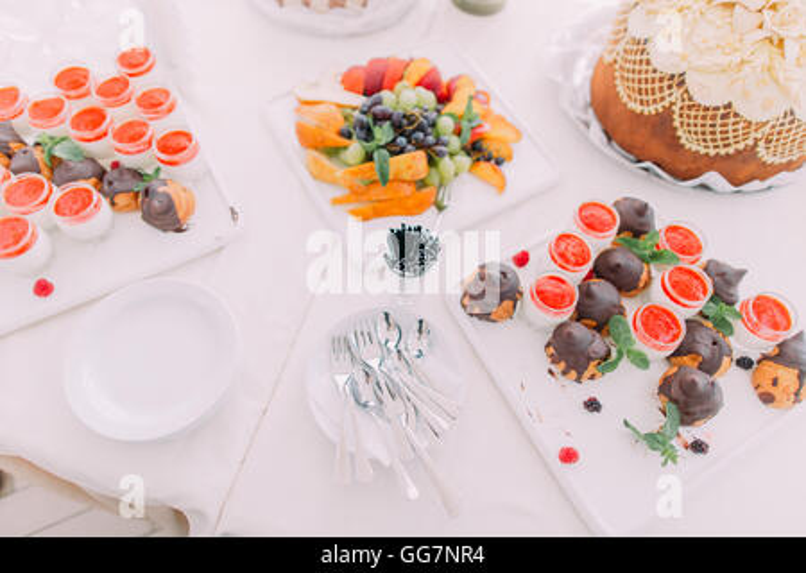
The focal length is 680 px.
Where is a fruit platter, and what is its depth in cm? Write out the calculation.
Position in the image: (409, 144)
Edges: (269, 119), (548, 162)
Size in the image = √((548 - 269)² + (162 - 119)²) = 282 px
Real size ≈ 35.1 cm
Depth = focal length · real size / size in the image = 680 · 35.1 / 282 = 84.6 cm
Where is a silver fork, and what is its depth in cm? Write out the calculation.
Position in the image: (348, 416)
Edges: (339, 337), (359, 480)
Size in the image = √((359 - 339)² + (480 - 337)²) = 144 px
Real size ≈ 14.1 cm
Depth = focal length · real size / size in the image = 680 · 14.1 / 144 = 66.6 cm
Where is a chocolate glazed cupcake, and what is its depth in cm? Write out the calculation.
Position in the image: (577, 351)
Edges: (552, 333), (600, 373)
Size in the image = √((600 - 552)² + (373 - 333)²) = 62 px
Real size ≈ 6.3 cm
Depth = focal length · real size / size in the image = 680 · 6.3 / 62 = 69.1 cm
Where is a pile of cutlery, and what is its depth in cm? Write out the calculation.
Position in the image: (389, 401)
Edges: (366, 316), (416, 498)
Size in the image = √((416 - 366)² + (498 - 316)²) = 189 px
Real size ≈ 18.1 cm
Depth = focal length · real size / size in the image = 680 · 18.1 / 189 = 65.1 cm
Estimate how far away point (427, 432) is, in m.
0.651
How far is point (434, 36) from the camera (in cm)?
102.2
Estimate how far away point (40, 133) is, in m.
0.796
